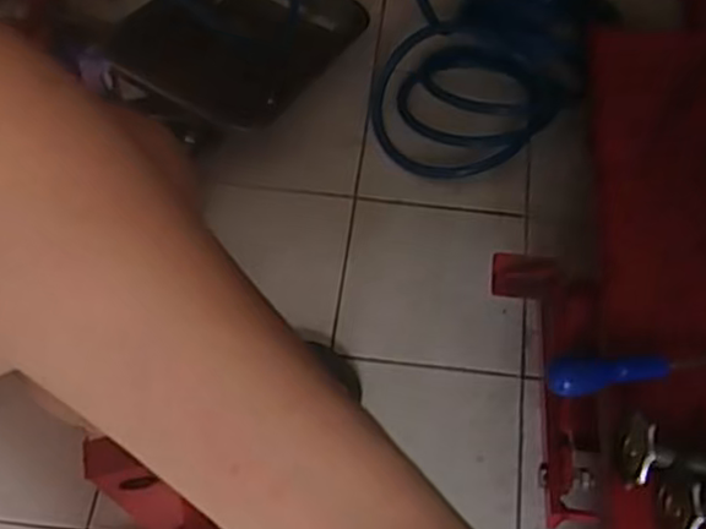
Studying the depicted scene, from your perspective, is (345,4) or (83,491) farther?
(345,4)

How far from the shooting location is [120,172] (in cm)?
25.2

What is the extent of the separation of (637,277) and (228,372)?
47.0cm

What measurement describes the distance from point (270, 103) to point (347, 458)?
705mm

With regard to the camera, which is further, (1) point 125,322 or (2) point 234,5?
(2) point 234,5

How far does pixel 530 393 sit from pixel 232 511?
59.4 centimetres

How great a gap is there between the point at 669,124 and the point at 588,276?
0.534ft

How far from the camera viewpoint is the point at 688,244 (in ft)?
2.065

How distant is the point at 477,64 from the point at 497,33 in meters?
0.044

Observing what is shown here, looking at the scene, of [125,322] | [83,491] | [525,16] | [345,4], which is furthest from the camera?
[345,4]

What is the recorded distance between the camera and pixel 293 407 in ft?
0.791

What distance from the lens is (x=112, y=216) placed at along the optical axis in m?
0.246

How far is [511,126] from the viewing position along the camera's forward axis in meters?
0.866

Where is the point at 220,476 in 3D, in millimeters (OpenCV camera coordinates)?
(-39, 63, 241)

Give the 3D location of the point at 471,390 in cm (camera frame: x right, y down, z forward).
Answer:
(12.0, 12.8, 81.0)

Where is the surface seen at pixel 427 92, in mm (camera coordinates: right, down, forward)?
(86, -199, 921)

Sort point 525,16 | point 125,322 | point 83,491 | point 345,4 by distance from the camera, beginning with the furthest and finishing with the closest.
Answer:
point 345,4 > point 525,16 > point 83,491 > point 125,322

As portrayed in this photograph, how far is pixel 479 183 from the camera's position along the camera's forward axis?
897mm

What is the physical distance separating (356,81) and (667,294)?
0.485m

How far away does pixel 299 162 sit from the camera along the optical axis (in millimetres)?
916

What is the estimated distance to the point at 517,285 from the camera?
2.404ft

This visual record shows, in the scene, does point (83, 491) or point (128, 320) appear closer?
point (128, 320)

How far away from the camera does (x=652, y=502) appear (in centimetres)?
55.4
